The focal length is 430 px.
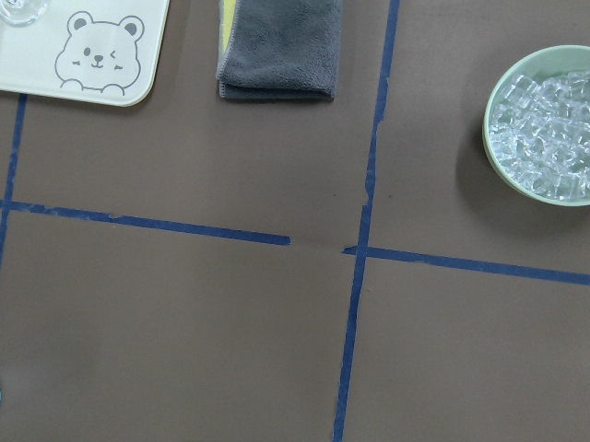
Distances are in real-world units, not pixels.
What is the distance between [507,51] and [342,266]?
10.45 inches

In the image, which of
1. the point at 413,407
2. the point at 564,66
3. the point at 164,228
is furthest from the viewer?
the point at 164,228

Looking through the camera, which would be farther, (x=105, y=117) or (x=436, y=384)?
(x=105, y=117)

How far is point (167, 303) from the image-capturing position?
1.457 ft

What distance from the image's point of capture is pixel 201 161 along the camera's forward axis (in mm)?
449

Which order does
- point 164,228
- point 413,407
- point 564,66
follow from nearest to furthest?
point 564,66, point 413,407, point 164,228

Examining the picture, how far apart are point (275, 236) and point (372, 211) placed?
101mm

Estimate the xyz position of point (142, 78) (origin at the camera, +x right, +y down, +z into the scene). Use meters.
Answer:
(-0.166, -0.152, 0.460)

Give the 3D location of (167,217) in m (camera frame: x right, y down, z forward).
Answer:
(-0.136, -0.002, 0.450)

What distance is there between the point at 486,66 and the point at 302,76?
0.18m

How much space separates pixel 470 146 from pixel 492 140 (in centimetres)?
4.1

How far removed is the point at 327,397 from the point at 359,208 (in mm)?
188

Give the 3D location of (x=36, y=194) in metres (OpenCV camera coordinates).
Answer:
(-0.288, -0.028, 0.471)

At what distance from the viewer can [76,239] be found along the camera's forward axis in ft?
1.51

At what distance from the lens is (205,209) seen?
0.45 meters

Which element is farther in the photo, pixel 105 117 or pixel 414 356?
pixel 105 117

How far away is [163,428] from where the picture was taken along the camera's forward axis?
0.44 m

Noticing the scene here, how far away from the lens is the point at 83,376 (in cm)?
45.1

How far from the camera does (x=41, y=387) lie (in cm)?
45.6

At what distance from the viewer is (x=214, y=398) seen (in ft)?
1.41

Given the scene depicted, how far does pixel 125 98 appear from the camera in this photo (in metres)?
0.46

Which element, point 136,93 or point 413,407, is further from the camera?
point 136,93

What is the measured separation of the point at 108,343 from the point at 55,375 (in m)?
0.07
